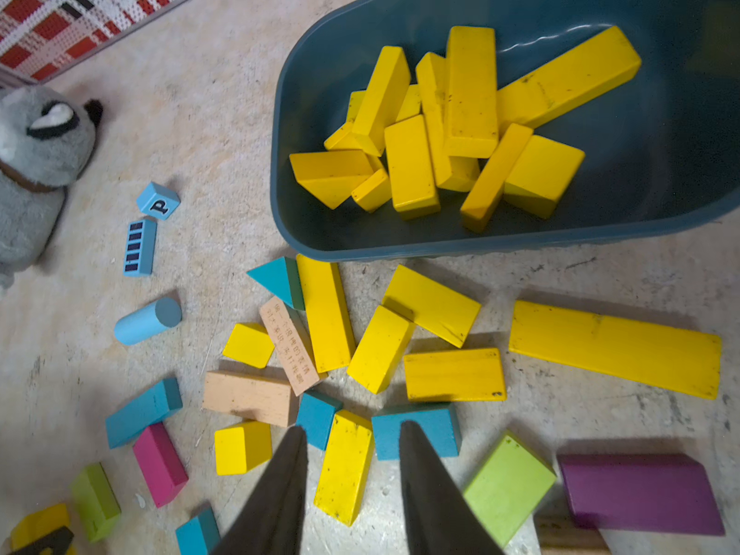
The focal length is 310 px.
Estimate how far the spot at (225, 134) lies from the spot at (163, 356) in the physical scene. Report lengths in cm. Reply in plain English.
The 3D distance between the spot at (163, 356) and the spot at (225, 134) comes to 22.8 cm.
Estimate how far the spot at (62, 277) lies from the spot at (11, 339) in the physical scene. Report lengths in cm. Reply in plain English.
The 3D distance between the spot at (11, 339) and the spot at (62, 277) comes to 13.1 cm.
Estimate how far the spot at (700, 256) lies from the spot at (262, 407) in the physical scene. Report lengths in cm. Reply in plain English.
The 3D distance between the spot at (262, 407) and the spot at (700, 256) comes to 29.4 cm.
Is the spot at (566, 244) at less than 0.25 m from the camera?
yes
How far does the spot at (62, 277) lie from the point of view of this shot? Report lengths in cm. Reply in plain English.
The distance from the camera to the spot at (62, 277) is 38.8 cm.
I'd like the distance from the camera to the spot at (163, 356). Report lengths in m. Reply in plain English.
The camera sees the spot at (163, 356) at a depth of 0.306 m.
